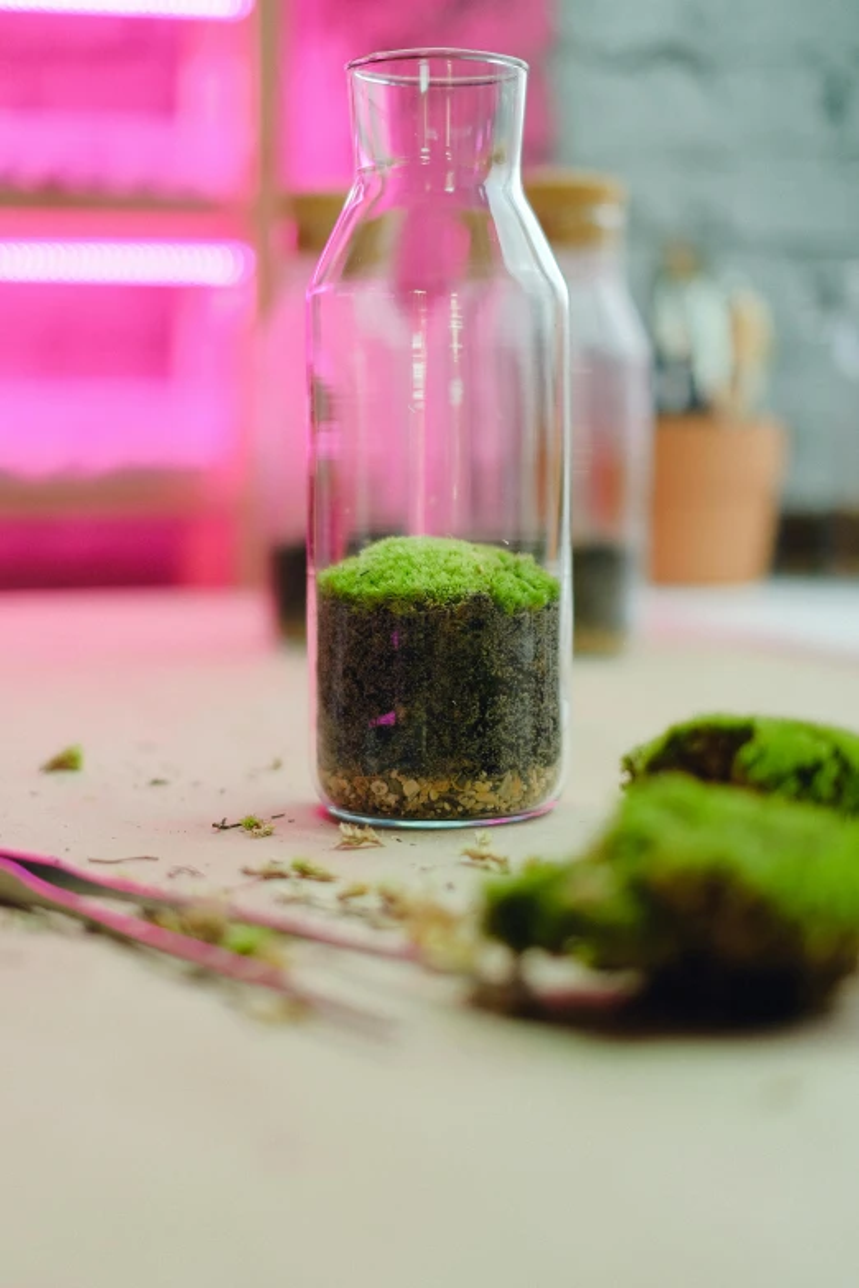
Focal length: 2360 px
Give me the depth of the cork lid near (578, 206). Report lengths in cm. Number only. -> 128.3
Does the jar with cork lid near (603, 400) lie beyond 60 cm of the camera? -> yes
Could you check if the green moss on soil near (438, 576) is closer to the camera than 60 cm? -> no
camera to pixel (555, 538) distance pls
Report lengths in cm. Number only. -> 83.2
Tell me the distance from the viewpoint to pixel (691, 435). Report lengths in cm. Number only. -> 158.4
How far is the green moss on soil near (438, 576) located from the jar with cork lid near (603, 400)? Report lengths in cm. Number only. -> 53.2
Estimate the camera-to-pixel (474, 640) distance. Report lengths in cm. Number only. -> 78.3
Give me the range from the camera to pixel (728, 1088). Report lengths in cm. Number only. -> 58.2
